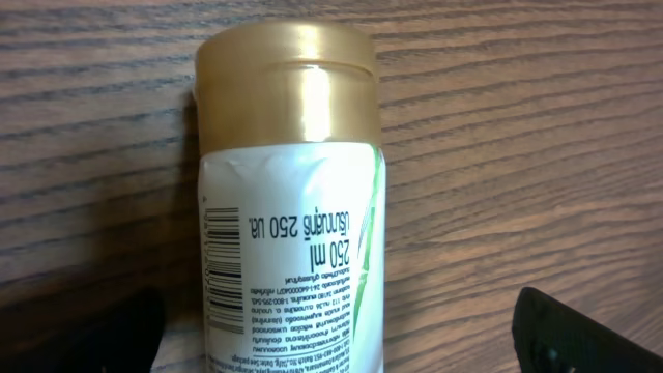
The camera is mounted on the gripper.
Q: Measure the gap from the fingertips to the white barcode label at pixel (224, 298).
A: About 1.3in
